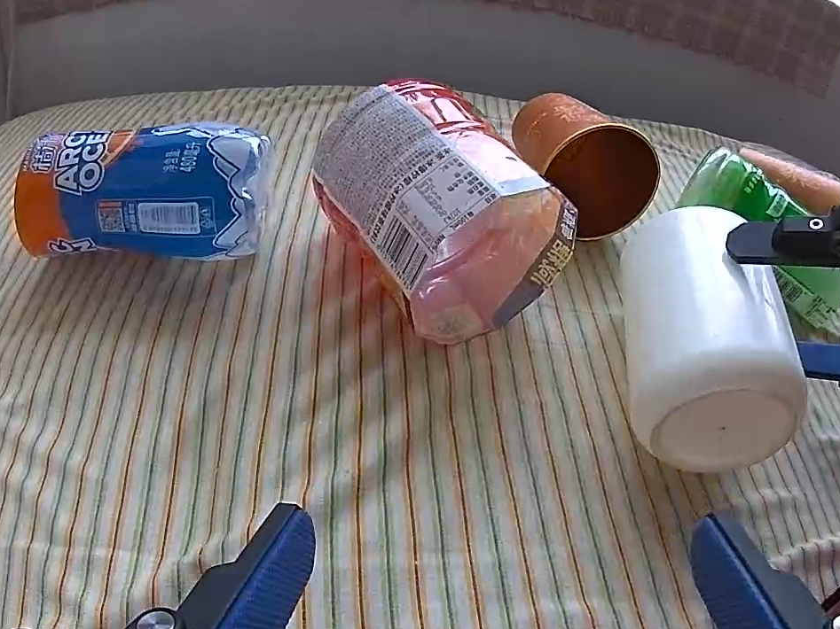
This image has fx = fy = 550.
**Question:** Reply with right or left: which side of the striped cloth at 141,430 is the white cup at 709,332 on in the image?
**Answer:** Right.

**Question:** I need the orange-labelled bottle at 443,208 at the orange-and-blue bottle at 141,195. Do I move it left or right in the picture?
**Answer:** Left.

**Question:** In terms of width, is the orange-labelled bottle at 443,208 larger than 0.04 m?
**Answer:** Yes.

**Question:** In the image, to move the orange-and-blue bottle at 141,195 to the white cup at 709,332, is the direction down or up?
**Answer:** Down.

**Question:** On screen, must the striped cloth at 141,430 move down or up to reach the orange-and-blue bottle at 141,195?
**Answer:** Up.

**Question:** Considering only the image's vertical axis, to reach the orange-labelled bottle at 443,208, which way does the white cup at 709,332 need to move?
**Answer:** Up.

